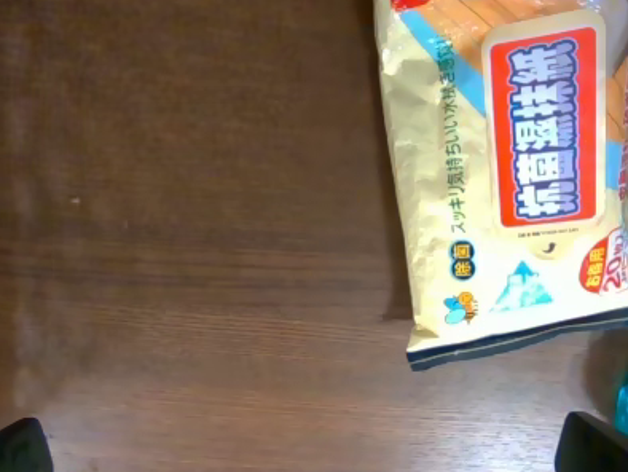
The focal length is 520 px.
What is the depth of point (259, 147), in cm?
26.8
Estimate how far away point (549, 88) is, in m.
0.23
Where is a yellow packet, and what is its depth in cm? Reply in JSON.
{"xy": [502, 43], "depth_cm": 23.0}
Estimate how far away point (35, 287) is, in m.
0.28
